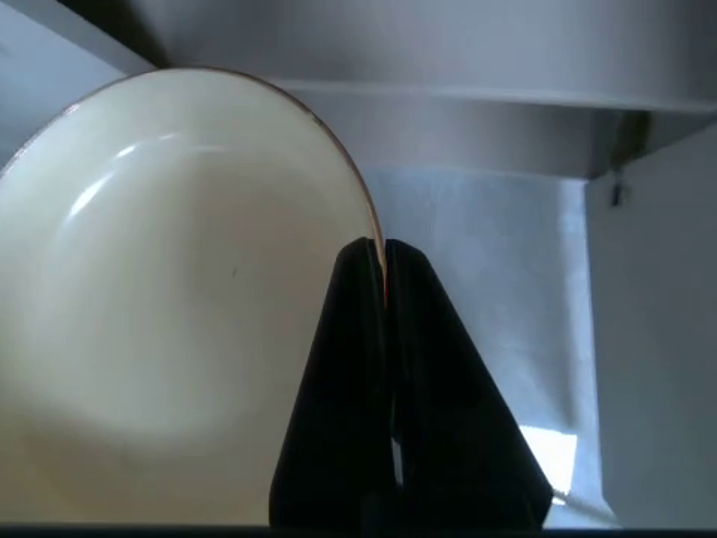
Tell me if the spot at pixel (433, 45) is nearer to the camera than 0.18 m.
nope
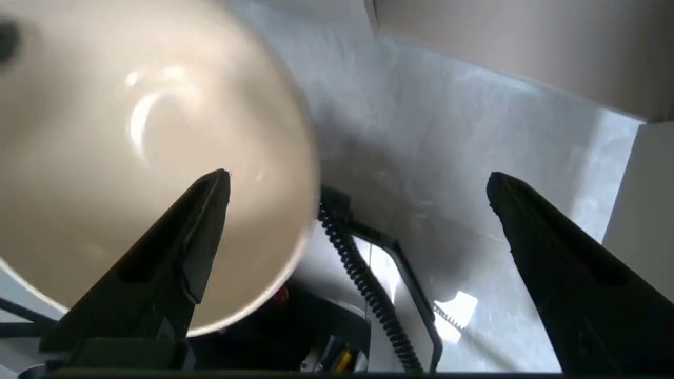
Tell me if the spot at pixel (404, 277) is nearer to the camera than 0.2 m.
nope
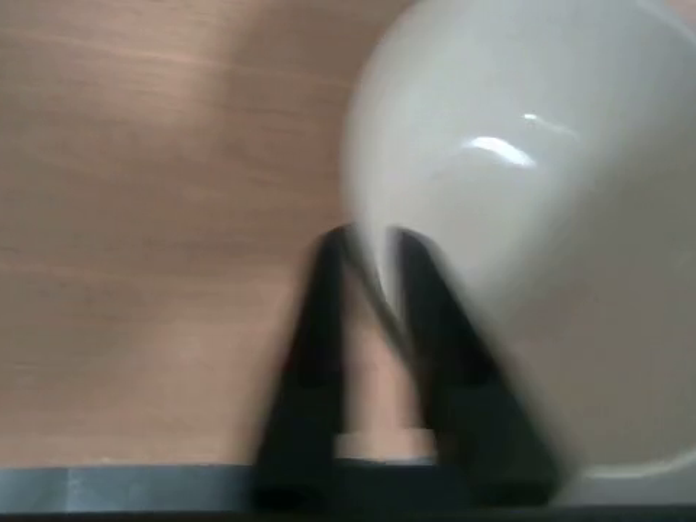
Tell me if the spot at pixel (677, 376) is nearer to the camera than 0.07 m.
nope
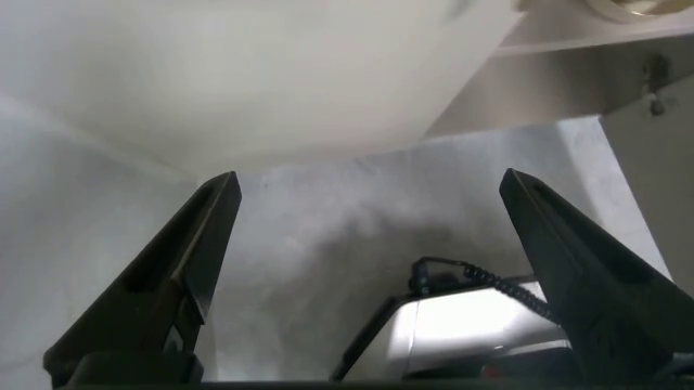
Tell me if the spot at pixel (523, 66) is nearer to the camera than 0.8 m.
yep
